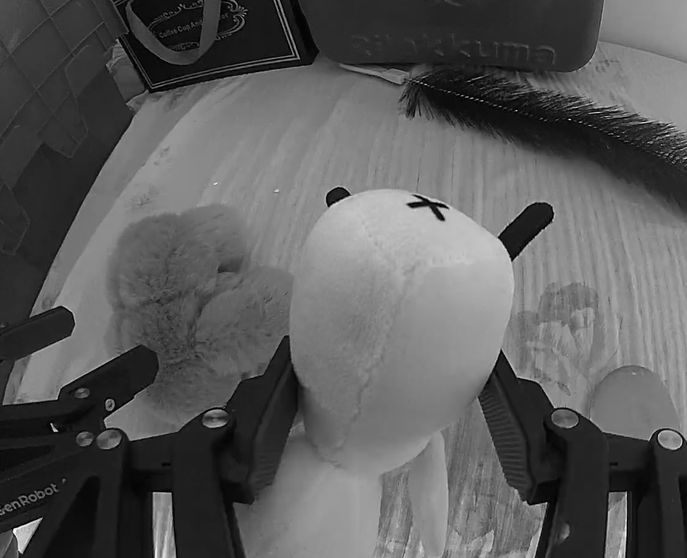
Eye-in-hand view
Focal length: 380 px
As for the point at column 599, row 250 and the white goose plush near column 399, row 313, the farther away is the point at column 599, row 250.
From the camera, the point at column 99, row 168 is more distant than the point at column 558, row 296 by 178 millimeters.
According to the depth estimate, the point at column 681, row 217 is 203 millimeters from the camera.
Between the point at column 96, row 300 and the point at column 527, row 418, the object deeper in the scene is the point at column 96, row 300.
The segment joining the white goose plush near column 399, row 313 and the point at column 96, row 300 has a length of 347 millimeters.
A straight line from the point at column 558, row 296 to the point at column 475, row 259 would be 173 millimeters long.
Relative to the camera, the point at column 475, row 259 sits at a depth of 78 millimeters.
